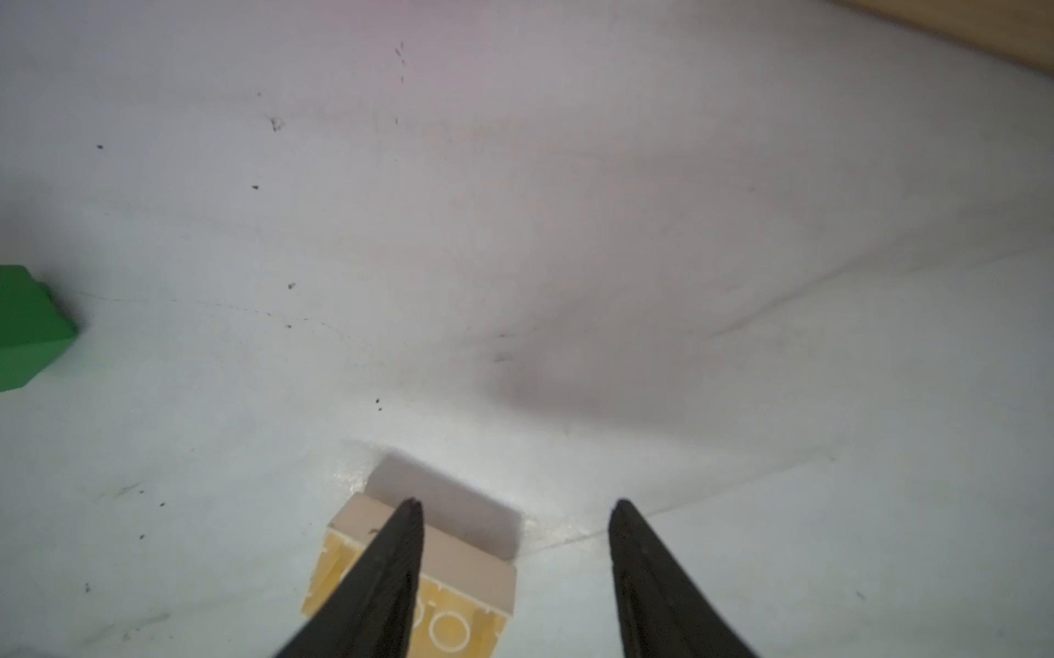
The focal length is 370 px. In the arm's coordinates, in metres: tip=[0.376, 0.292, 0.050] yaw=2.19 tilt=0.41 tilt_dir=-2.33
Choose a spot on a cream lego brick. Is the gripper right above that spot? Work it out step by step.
Cream lego brick: at (466, 590)
Going straight down, the gripper lands at: (526, 462)
Gap right in the image ≈ -0.018 m
Gap up in the image ≈ -0.032 m
Image right, in the arm's axes = (cos(yaw), sin(yaw)) = (cos(2.19), sin(2.19)) = (-0.580, 0.814)
Image up, in the arm's axes = (-sin(yaw), cos(yaw)) = (-0.814, -0.580)
Move = gap right · image right + gap up · image up = -0.018 · (-0.580, 0.814) + (-0.032) · (-0.814, -0.580) = (0.036, 0.004) m
Goal = tip + move = (0.376, 0.292) + (0.036, 0.004) = (0.412, 0.296) m
Length of the move = √(0.036² + 0.004²) = 0.036 m
Lined up (within 0.02 m)? 0.036 ≥ 0.02, so no
